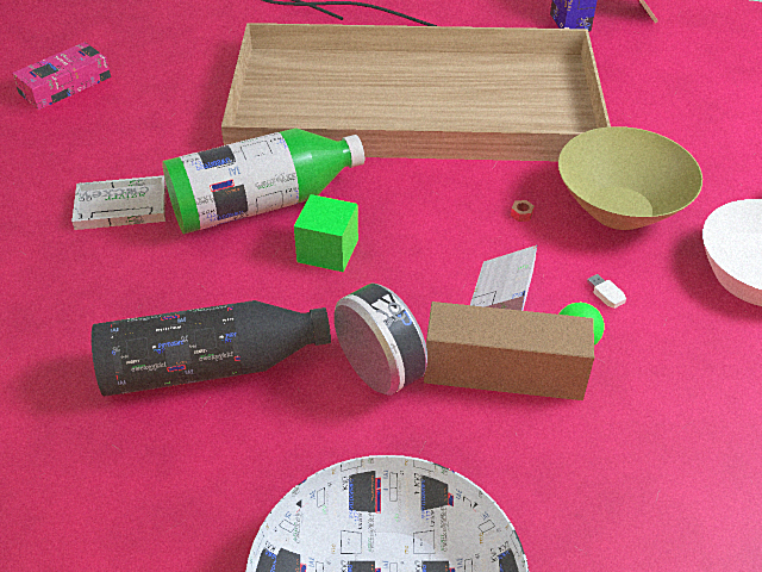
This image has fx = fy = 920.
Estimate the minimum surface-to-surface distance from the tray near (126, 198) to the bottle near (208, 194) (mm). 7 mm
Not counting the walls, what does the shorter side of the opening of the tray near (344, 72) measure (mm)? 194 mm
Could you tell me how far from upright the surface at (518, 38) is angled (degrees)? 0°
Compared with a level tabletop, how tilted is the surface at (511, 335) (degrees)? 0°
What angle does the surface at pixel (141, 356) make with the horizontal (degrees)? 46°
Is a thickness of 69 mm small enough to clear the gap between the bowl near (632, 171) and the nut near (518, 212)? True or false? false
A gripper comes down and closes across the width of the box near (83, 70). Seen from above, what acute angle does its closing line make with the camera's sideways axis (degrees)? 46°
